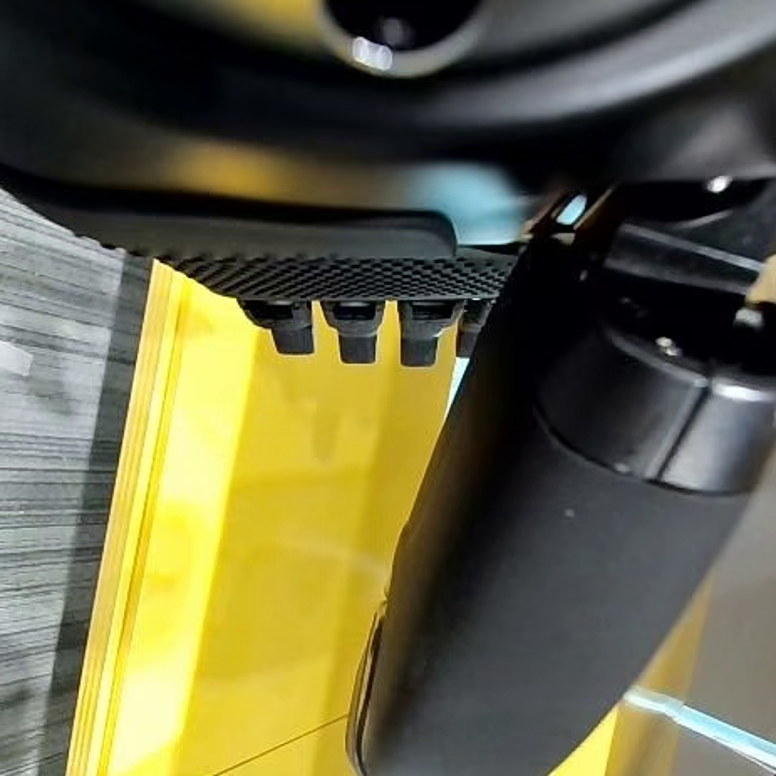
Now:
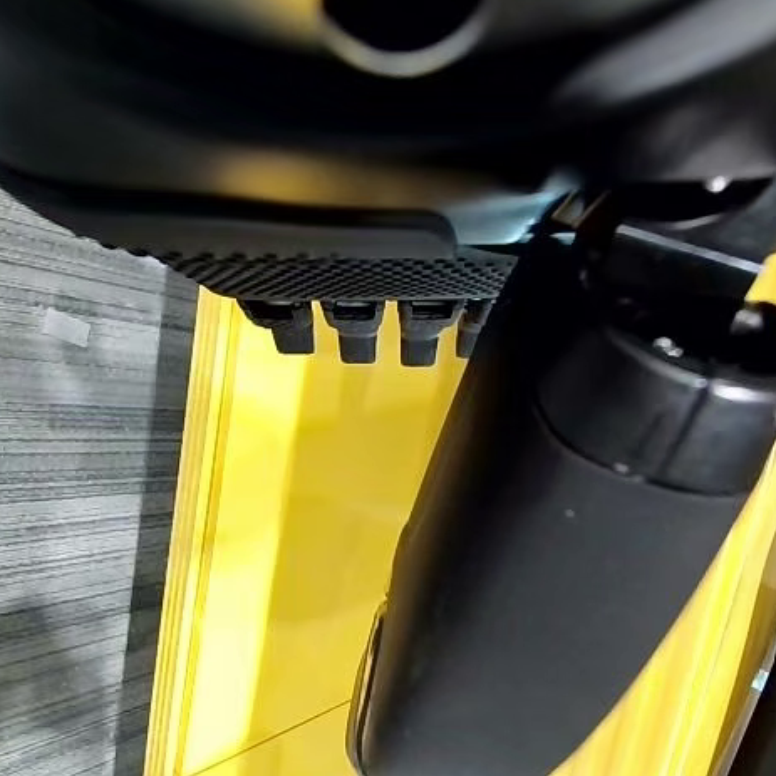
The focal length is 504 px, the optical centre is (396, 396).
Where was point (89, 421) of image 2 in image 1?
[25, 450]
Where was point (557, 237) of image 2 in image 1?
on the gripper
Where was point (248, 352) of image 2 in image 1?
[191, 384]
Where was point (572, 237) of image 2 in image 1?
on the gripper
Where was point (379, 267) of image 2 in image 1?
on the gripper
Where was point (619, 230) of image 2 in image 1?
on the gripper
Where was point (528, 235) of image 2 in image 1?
on the gripper
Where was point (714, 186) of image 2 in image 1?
on the gripper
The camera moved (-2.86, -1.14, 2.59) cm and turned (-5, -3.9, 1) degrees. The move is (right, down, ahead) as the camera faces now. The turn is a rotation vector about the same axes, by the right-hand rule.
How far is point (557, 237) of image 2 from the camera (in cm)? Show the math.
Match in image 1: it moves with the camera, so can't triangulate
Depth by eye ~ 7.2 cm
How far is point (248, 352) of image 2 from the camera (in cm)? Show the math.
Match in image 1: (191, 384)
Lens distortion: small
Corrected for the turn = (191, 384) rotated by (5, 3.9, -1) degrees = (228, 344)
Shift in x = 228 - 248 = -20 px
Pixels from centre = 228 - 396 = -168 px
Depth = (focal length * move right - pixels from centre * move ahead) / shift = (504 * (-2.86) - (-168) * 2.59) / (-20) = (-1441.44 - (-435.12)) / (-20) = -1006.32 / (-20) = 50.3 cm
